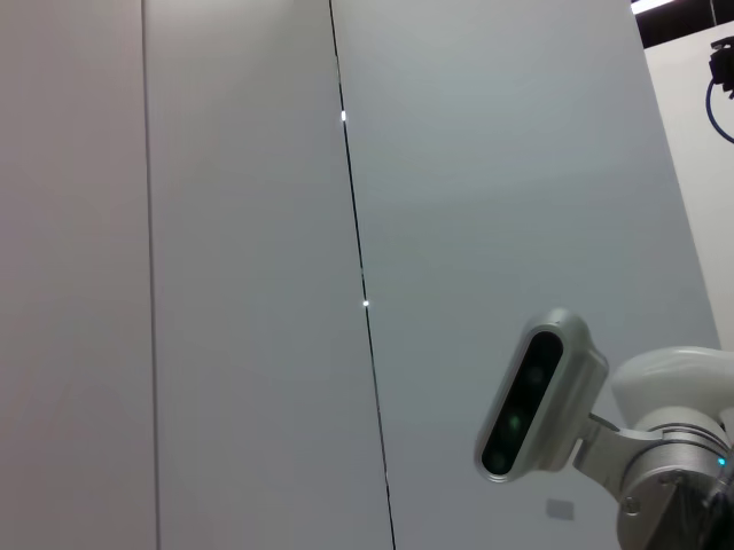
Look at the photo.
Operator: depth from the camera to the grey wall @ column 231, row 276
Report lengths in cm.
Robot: 68.3
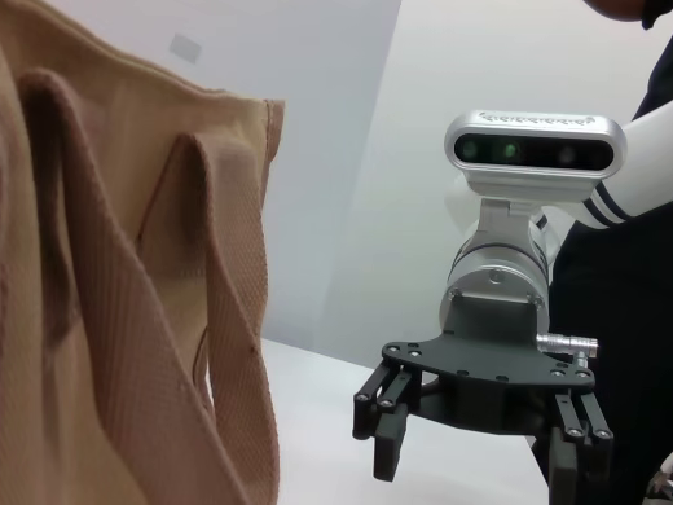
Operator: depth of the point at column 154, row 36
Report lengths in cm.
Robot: 79.7
